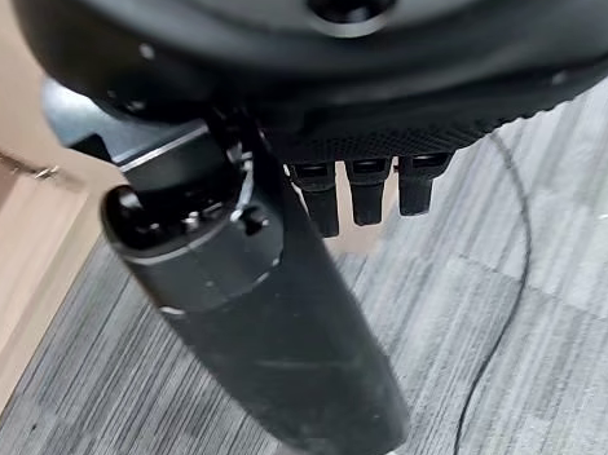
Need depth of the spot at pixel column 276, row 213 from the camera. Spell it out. seven centimetres
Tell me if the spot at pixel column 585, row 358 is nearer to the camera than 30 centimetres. no
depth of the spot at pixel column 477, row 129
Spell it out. seven centimetres
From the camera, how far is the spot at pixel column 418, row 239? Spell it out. fifty-seven centimetres
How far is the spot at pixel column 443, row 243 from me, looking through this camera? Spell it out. fifty-seven centimetres
